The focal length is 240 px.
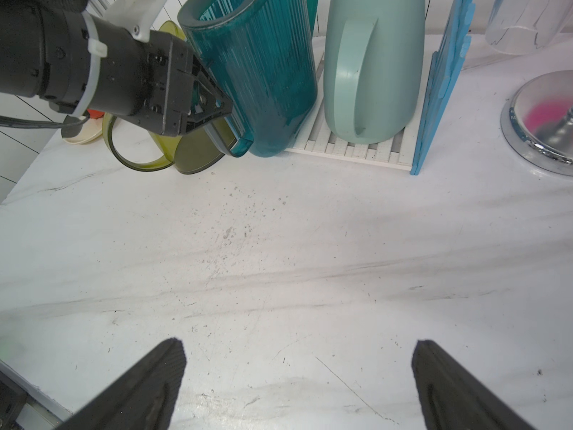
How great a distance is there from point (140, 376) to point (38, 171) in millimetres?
727

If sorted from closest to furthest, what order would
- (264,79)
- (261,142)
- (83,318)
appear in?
(264,79) < (261,142) < (83,318)

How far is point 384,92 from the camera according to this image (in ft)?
0.884

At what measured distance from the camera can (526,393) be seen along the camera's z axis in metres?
0.214

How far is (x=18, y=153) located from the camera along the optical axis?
1.888ft

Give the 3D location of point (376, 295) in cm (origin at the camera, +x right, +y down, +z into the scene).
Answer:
(10.9, 9.0, 28.3)

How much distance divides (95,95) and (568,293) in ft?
1.506

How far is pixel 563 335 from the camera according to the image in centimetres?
22.1

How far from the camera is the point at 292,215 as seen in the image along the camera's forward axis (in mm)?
357

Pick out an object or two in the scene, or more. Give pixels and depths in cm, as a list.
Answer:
- dark teal can (265, 75): 29.1 cm

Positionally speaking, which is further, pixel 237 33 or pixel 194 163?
pixel 194 163

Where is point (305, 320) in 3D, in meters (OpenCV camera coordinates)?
(0.024, 0.121, 0.295)

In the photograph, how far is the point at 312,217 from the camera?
346 millimetres

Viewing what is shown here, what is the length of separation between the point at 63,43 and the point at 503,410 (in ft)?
0.839

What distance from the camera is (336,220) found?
0.335 m

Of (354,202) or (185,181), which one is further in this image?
(185,181)

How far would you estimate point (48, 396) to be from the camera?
1.145ft

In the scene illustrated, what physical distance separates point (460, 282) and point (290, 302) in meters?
0.201
